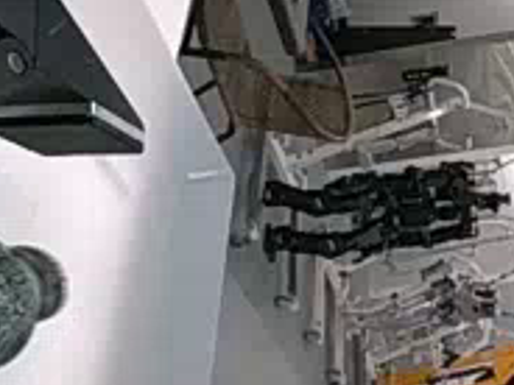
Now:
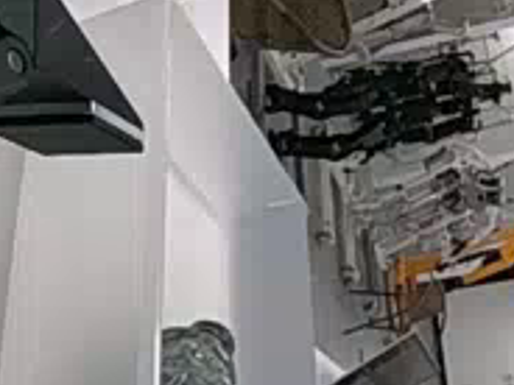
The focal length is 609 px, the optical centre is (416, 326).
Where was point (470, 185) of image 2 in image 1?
[465, 296]
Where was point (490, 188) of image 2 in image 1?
[485, 299]
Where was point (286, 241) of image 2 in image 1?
[203, 217]
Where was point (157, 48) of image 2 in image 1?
out of view
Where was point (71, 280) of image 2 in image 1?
out of view
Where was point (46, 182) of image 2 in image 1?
out of view
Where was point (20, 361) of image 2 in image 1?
out of view
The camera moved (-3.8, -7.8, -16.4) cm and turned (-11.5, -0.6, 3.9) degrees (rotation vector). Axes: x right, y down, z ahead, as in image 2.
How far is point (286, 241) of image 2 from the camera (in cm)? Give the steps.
Same point in image 1: (203, 217)
Lens distortion: small
Corrected for the turn = (203, 217) rotated by (11.5, 0.6, -3.9) degrees = (187, 101)
Parallax in y = 101 - 241 = -140 px
Pixels from centre = 101 - 326 = -225 px
Depth = (focal length × move down - pixels from centre × move ahead) / parallax = (609 × (-7.8) - (-225) × (-16.4)) / (-140) = (-4750.2 - 3690) / (-140) = -8440.2 / (-140) = 60.3 cm
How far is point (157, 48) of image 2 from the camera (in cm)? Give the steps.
Same point in image 1: out of view, so can't triangulate
Estimated depth ≈ 34.7 cm
